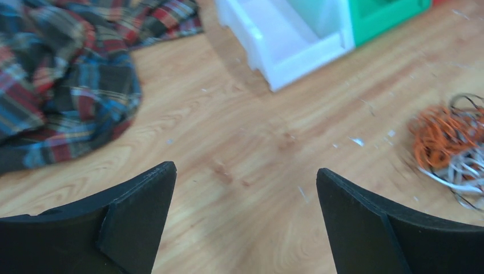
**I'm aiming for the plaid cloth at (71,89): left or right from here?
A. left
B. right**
A

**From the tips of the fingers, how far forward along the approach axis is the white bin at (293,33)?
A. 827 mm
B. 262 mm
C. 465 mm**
B

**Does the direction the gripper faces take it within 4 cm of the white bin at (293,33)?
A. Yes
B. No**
B

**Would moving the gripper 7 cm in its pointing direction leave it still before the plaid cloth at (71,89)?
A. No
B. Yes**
B

